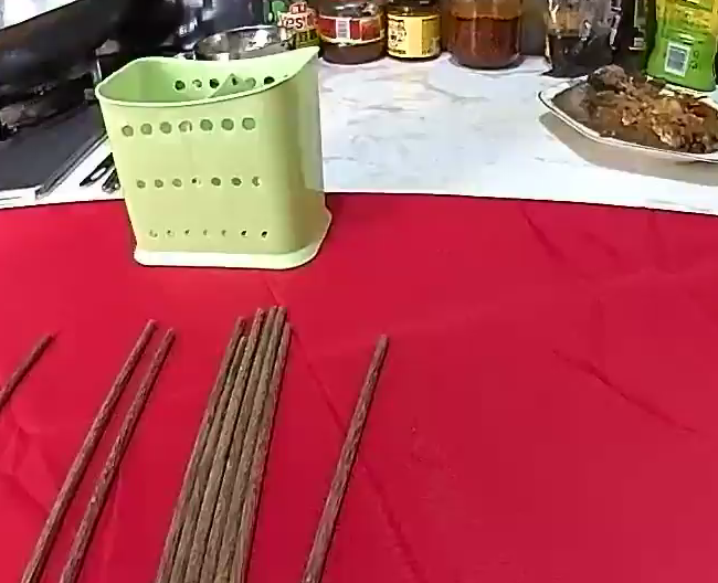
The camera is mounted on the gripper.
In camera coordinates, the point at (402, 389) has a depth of 0.370 metres.
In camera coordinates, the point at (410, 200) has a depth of 0.535 metres.
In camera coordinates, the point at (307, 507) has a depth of 0.310 metres.
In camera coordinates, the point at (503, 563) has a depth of 0.277 metres.
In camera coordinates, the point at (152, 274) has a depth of 0.480 metres.
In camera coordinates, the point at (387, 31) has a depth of 0.840 metres.
